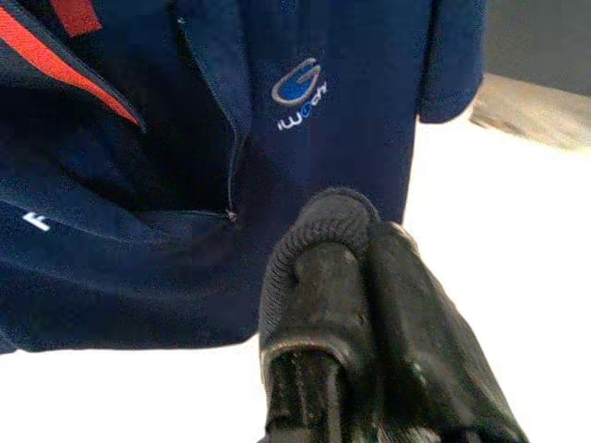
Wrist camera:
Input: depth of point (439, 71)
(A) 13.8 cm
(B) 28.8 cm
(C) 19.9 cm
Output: B
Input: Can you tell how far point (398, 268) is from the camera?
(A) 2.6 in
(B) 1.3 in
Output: A
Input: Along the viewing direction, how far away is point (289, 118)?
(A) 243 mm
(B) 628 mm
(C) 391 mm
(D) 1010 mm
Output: A
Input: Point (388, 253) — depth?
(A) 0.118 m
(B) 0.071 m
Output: B
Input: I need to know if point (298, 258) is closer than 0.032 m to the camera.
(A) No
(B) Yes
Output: A
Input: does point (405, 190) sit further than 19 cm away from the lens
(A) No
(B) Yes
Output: B
